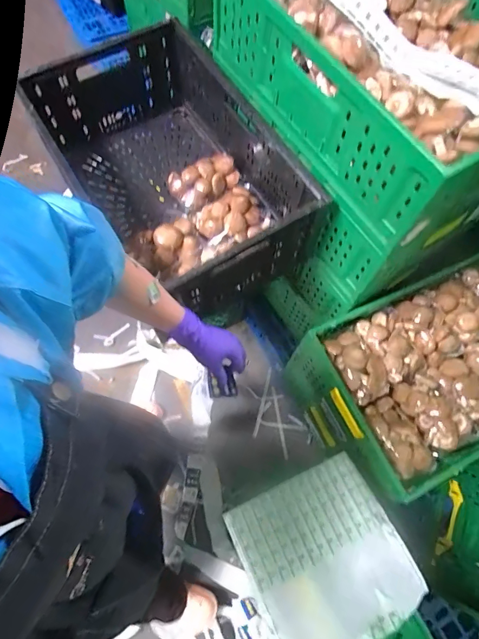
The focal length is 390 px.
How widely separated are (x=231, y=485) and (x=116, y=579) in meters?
0.685

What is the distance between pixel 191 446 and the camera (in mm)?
1248

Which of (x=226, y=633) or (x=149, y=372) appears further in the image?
(x=149, y=372)

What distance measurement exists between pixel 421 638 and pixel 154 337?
104.6 centimetres

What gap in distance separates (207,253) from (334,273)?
0.292 meters

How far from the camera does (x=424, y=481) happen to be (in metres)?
0.752

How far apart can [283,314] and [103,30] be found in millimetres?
1903

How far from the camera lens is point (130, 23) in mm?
1643

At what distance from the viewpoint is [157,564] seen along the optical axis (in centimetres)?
55.5

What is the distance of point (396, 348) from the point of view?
90.5cm

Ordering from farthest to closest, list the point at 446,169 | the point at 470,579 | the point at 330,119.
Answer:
the point at 470,579 > the point at 330,119 > the point at 446,169

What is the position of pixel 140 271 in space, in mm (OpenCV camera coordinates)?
(-126, -61, 491)

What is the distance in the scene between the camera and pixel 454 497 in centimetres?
111.0

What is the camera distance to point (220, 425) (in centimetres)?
132.2

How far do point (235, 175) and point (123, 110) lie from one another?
35.8 centimetres

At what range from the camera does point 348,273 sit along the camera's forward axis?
841mm

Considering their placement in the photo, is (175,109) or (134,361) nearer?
(175,109)

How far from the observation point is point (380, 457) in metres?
0.807

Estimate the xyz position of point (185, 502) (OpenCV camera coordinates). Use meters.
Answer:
(-0.165, 0.554, 1.177)

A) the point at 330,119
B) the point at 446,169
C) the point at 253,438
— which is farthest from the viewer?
the point at 253,438

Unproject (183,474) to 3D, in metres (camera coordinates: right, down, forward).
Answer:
(-0.173, 0.480, 1.203)

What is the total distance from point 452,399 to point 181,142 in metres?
0.926

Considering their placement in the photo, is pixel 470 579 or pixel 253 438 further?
pixel 253 438
